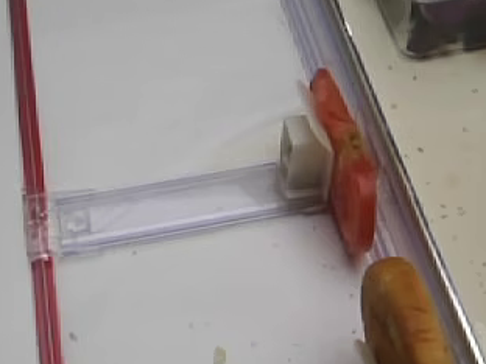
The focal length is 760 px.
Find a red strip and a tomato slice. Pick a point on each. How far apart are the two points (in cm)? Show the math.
Red strip: pixel (45, 285), depth ≈ 37.6 cm
Tomato slice: pixel (354, 175), depth ≈ 33.9 cm
Difference across the image ≈ 15.3 cm
Depth difference = 37.6 - 33.9 = 3.7 cm
Total distance = √(difference across the image² + depth difference²) = √(15.3² + 3.7²) = 15.7 cm
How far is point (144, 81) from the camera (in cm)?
44.3
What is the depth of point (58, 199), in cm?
40.1
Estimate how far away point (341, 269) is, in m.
0.375
